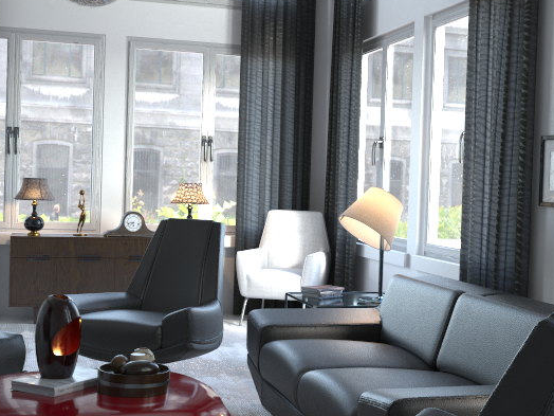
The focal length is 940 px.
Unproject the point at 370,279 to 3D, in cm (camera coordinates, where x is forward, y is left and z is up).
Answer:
(657, -66, -51)

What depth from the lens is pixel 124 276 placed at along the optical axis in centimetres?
665

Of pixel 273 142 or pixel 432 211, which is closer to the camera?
pixel 432 211

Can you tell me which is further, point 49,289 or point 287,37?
point 287,37

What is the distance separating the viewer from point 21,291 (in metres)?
6.49

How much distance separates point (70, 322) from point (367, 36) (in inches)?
159

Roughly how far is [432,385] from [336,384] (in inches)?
13.0

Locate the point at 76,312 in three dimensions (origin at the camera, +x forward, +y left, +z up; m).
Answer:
(3.25, 0.68, -0.36)

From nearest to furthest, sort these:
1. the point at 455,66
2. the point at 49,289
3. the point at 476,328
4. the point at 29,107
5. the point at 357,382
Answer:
the point at 357,382, the point at 476,328, the point at 455,66, the point at 49,289, the point at 29,107

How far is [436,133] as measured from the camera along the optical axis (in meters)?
5.67

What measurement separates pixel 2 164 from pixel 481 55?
3783 millimetres

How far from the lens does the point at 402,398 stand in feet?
8.57

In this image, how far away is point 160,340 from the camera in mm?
4321

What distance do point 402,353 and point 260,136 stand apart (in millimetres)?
3624

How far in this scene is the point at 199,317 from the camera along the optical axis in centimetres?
432

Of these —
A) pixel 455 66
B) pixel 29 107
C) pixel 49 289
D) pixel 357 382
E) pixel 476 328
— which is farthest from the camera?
pixel 29 107

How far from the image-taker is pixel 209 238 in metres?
4.96

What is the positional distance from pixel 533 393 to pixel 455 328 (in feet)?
6.65

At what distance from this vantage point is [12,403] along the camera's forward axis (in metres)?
3.02

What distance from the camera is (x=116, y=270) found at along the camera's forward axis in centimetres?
663

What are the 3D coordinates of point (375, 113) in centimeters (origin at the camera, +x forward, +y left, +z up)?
(672, -71, 68)

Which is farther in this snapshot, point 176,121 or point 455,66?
point 176,121

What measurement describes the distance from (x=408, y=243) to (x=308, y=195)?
1615mm
